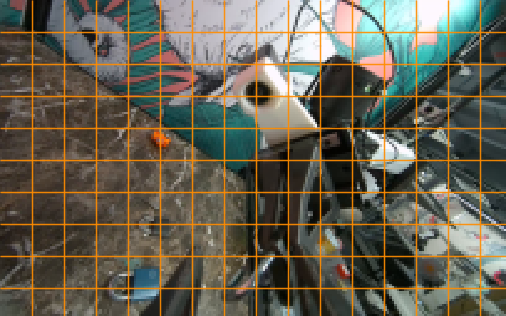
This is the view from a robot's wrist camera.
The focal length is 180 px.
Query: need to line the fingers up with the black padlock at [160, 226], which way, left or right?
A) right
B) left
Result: B) left
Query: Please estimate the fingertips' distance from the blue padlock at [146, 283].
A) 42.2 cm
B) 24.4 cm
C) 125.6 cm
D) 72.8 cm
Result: B) 24.4 cm
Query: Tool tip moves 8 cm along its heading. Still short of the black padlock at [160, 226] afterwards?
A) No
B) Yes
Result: B) Yes
